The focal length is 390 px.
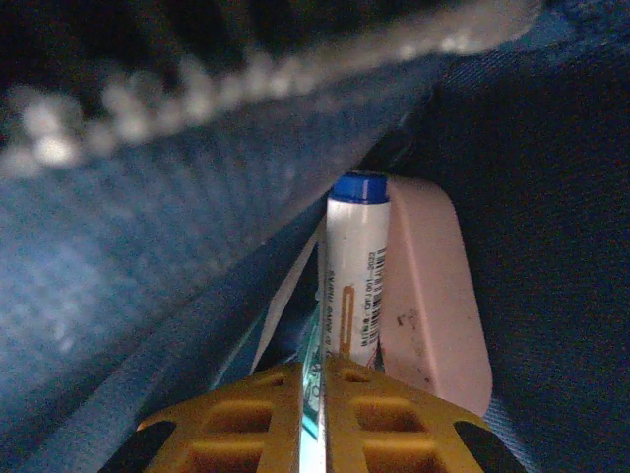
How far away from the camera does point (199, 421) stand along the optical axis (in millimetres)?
64

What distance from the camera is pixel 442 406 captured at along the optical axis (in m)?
0.07

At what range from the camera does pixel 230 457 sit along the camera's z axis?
2.39 inches

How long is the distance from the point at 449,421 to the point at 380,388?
1.5cm

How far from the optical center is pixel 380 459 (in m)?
0.06

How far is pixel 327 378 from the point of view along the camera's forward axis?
0.259 feet

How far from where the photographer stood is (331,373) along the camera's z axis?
0.08 metres

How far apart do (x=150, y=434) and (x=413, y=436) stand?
0.04 metres

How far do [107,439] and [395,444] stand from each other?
0.05m

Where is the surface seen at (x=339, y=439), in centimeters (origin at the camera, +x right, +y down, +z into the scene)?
(0.4, 3.1, 5.8)

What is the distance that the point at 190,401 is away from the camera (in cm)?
6.9

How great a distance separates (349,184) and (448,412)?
0.166 ft

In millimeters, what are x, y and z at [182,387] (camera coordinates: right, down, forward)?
(-25, 30, 74)

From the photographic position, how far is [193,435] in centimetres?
6.0

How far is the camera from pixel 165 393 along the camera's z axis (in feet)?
0.23

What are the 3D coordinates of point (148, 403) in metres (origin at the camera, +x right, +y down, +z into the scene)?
(-0.029, 0.030, 0.067)
